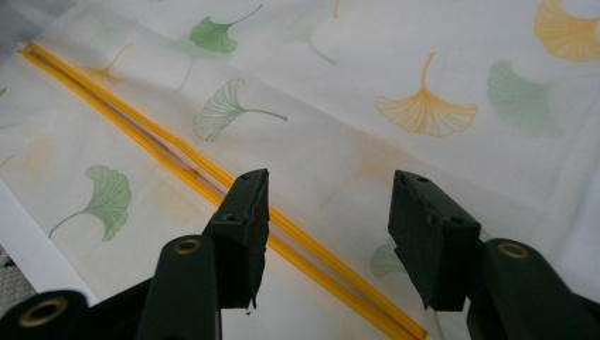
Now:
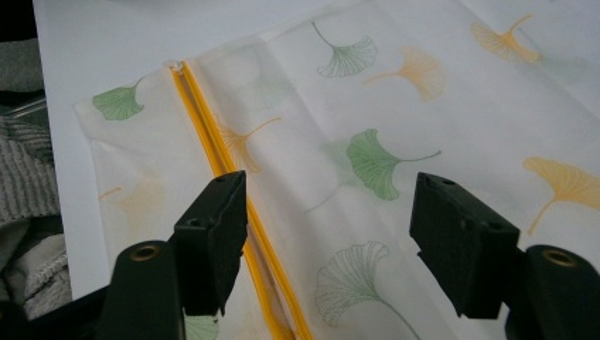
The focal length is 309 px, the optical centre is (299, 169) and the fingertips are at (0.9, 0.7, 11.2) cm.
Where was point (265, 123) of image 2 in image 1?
[119, 53]
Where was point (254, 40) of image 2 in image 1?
[88, 5]
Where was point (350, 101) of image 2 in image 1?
[181, 7]
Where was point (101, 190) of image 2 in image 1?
out of view
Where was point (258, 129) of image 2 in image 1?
[116, 59]
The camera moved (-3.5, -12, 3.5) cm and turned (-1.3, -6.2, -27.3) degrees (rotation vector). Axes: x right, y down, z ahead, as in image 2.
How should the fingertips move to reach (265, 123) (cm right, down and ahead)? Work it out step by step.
Match in image 1: (119, 53)
Lens distortion: small
With the camera's turn undone = (119, 53) rotated by (1.3, 6.2, 27.3) degrees = (229, -10)
Disparity in y = -10 - 123 = -133 px
Pixels from centre = -10 - 169 = -179 px
Depth = (focal length · move down - pixels from centre · move ahead) / disparity = (309 · (-12) - (-179) · 3.5) / (-133) = (-3708 - (-626.5)) / (-133) = -3081.5 / (-133) = 23.2 cm
Right of the camera = (x - centre x) · depth / focal length = (265 - 299) · 23.2 / 309 = -2.6 cm
Down from the camera = (y - centre y) · depth / focal length = (123 - 169) · 23.2 / 309 = -3.5 cm
Offset = (right, down, depth) - fingertips = (-2.6, -3.5, 23.2) - (0.9, 0.7, 11.2) = (-3.5, -4.2, 12.0) cm
Between the fingers? no
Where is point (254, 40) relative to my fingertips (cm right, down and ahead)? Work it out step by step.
Match in image 1: (88, 5)
Lens distortion: small
With the camera's turn undone = (88, 5) rotated by (1.3, 6.2, 27.3) degrees = (224, -64)
Disparity in y = -64 - 40 = -104 px
Pixels from centre = -64 - 169 = -233 px
Depth = (focal length · move down - pixels from centre · move ahead) / disparity = (309 · (-12) - (-233) · 3.5) / (-104) = (-3708 - (-815.5)) / (-104) = -2892.5 / (-104) = 27.8 cm
Right of the camera = (x - centre x) · depth / focal length = (254 - 299) · 27.8 / 309 = -4.0 cm
Down from the camera = (y - centre y) · depth / focal length = (40 - 169) · 27.8 / 309 = -11.6 cm
Offset = (right, down, depth) - fingertips = (-4.0, -11.6, 27.8) - (0.9, 0.7, 11.2) = (-4.9, -12.3, 16.6) cm
Between the fingers? no
